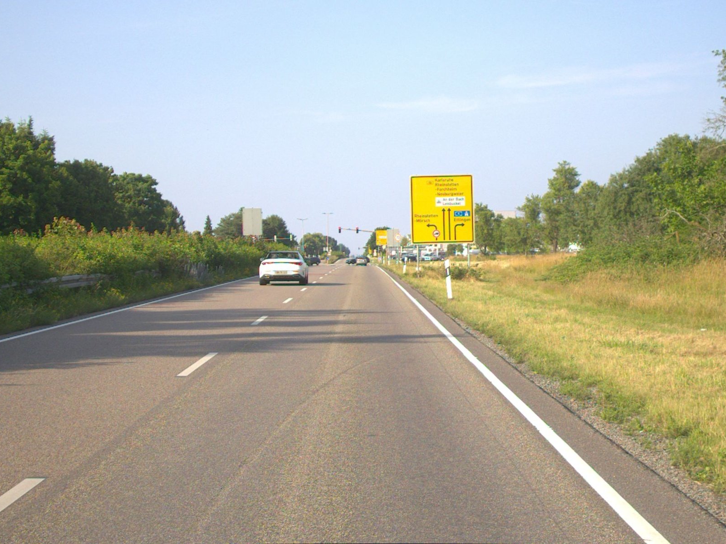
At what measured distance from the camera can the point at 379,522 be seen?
8591mm

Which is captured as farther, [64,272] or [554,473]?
[64,272]

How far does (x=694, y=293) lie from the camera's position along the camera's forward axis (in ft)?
128

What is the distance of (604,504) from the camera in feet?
30.3

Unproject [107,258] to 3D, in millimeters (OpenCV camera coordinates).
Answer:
(-6571, -352, 40038)

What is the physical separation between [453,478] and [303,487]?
1.08 m

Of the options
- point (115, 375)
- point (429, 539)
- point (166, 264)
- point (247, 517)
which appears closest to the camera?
point (429, 539)

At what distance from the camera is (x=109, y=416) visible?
13.8 m

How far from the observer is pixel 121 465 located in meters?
10.7

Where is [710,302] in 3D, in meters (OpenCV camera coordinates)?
(7.19, 0.62, 32.11)

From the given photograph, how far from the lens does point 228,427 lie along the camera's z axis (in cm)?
1298

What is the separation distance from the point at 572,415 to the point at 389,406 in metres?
1.75

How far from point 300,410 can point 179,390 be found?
2.29 meters

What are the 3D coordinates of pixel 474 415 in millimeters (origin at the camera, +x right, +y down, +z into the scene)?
(1007, 1285, 14004)

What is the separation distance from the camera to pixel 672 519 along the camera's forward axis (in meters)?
8.61

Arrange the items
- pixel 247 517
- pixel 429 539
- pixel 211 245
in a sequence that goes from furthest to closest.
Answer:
1. pixel 211 245
2. pixel 247 517
3. pixel 429 539

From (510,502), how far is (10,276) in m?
21.0

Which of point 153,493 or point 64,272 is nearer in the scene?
point 153,493

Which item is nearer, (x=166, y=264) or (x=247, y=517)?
(x=247, y=517)

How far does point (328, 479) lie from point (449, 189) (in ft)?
210

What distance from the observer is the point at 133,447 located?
11.7m

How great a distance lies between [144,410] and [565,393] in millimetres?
4823

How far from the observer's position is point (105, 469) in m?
10.4
